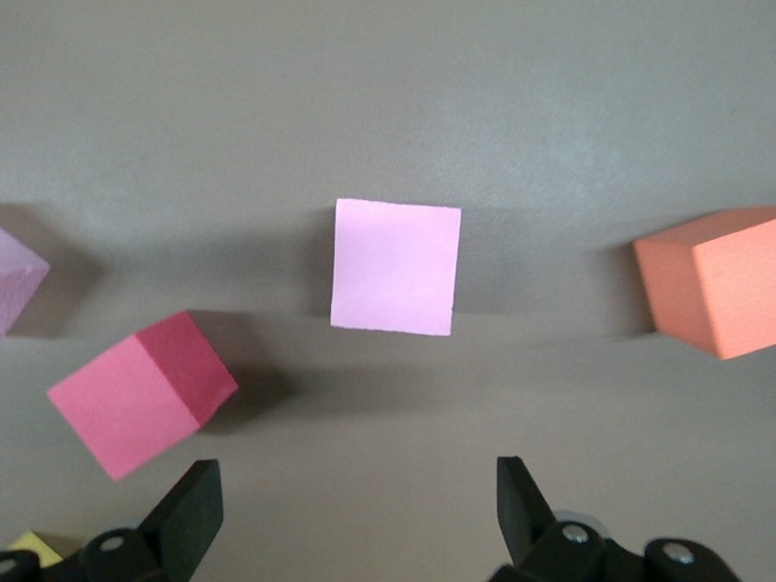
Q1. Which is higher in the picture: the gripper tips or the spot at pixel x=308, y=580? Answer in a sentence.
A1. The gripper tips are higher in the picture.

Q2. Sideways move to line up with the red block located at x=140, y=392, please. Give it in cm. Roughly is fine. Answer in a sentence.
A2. With respect to the gripper tips, the lateral displacement of the red block located at x=140, y=392 is 12 centimetres left.

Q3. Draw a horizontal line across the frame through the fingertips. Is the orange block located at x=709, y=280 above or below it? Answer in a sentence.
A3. In the frame, the orange block located at x=709, y=280 is above the fingertips.

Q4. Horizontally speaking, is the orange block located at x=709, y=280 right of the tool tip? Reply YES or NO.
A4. YES.

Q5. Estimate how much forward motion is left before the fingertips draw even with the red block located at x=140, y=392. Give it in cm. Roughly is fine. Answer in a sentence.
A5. In the gripper's forward direction, the gap from the tips to the red block located at x=140, y=392 measures 8 centimetres.

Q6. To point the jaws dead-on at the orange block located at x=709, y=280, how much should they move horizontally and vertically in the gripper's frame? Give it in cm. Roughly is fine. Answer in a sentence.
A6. The in-plane displacement from the gripper axis to the orange block located at x=709, y=280 amounts to 16 centimetres right and 6 centimetres up.

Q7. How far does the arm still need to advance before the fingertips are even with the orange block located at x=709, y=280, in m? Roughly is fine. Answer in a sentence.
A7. Along where the gripper points, the separation between its tips and the orange block located at x=709, y=280 is 0.06 metres.

